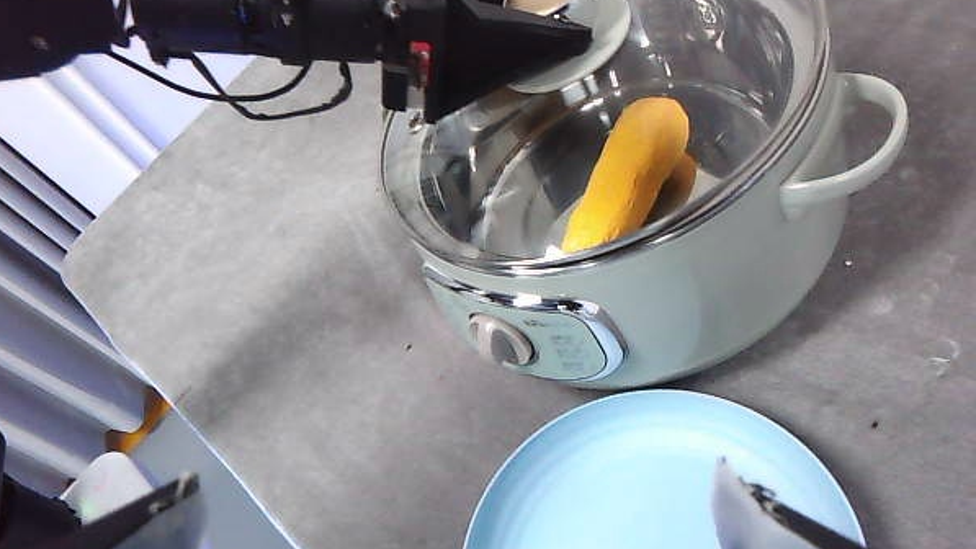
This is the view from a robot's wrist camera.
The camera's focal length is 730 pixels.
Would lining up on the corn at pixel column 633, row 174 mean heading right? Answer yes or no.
Yes.
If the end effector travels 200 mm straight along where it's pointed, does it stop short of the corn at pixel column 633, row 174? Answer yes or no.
Yes.
